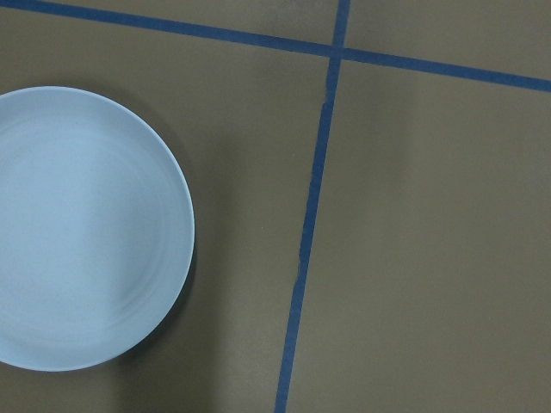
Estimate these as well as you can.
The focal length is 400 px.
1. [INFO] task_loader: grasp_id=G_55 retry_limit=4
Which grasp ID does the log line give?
The log line gives the grasp ID as G_55.
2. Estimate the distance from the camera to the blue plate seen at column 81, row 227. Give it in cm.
34.2 centimetres or so.
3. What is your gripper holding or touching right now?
No gripper is visible in this view, and I can't see anything being held or touched.
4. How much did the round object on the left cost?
I can't tell what it cost from a photo.
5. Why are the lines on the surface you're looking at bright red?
The lines on the surface aren't red; they are dark blue.
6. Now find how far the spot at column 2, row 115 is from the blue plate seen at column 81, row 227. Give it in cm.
About 11.0 centimetres, straight-line.
